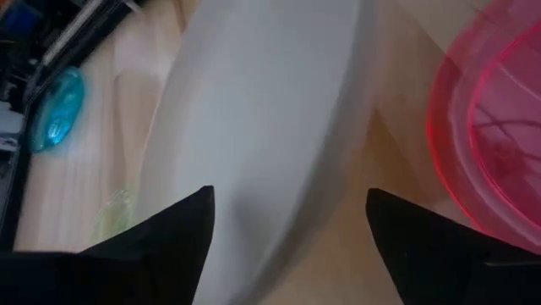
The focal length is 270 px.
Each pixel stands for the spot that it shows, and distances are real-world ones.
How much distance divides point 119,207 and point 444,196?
0.309 meters

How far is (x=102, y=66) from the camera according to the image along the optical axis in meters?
0.458

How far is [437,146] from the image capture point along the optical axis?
0.134 meters

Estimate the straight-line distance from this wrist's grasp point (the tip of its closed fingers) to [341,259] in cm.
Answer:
5.6

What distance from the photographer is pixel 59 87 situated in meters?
0.518

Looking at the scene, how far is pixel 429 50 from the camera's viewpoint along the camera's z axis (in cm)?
14.9

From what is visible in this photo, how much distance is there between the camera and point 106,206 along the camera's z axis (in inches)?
12.60

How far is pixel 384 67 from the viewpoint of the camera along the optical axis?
0.161 meters

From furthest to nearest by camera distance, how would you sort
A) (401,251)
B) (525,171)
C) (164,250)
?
(525,171) > (401,251) > (164,250)

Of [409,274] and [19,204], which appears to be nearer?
[409,274]

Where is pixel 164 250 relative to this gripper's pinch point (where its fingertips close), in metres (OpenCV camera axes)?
(-0.035, 0.003, -0.046)

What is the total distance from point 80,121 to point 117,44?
14.0 cm

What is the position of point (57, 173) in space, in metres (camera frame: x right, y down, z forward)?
(-0.341, 0.028, 0.430)

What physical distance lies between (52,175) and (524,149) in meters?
0.568

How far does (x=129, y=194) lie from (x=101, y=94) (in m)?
0.220

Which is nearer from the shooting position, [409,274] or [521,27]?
[409,274]

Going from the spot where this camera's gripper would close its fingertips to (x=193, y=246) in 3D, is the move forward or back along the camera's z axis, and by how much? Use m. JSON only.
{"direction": "back", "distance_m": 0.028}

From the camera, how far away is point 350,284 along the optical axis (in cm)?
13.8

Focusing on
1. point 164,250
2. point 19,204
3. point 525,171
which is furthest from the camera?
point 19,204

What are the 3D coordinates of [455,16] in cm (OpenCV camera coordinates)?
(9.9, -7.6, 14.7)

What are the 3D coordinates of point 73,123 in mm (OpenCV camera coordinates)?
(-334, -54, 456)

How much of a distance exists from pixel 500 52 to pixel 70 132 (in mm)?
550

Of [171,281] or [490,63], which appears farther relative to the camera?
[490,63]

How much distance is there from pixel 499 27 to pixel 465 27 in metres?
0.014

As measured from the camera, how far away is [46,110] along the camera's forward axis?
0.519 m

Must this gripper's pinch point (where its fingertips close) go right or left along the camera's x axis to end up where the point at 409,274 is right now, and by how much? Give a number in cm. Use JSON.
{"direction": "right", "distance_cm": 3.1}

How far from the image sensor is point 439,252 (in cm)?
6.9
